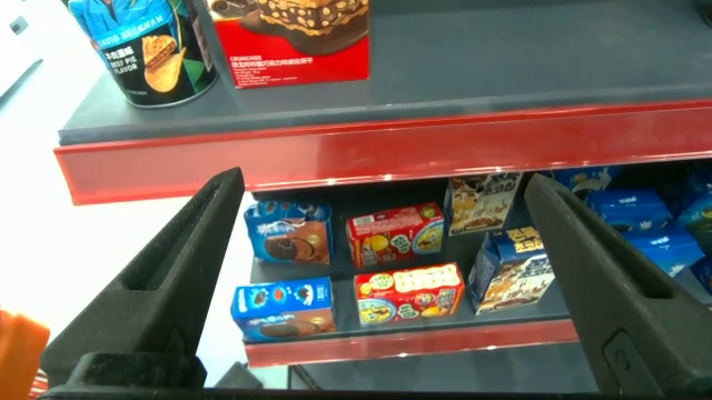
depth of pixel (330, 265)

Depth: 0.579 m.

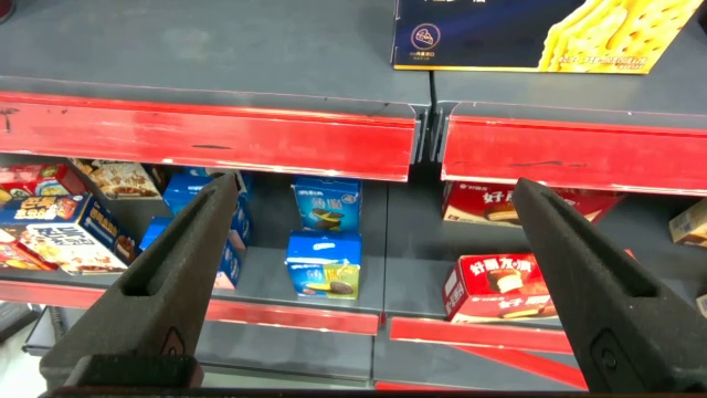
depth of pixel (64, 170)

Depth: 0.607 m.

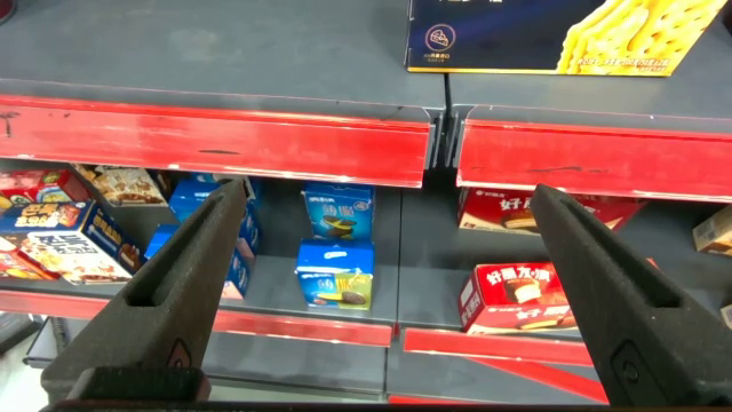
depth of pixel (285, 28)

Depth: 0.255 m.

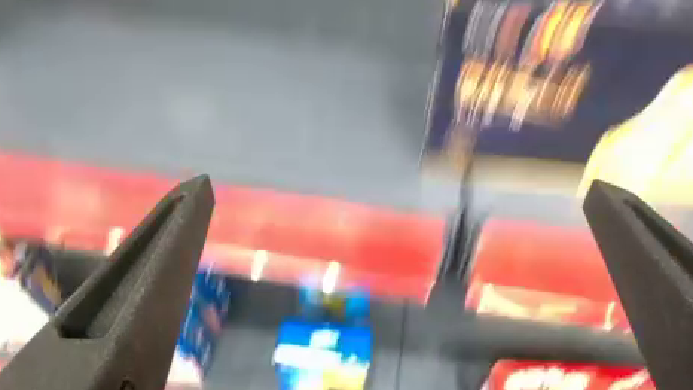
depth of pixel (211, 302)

Depth: 0.606 m.

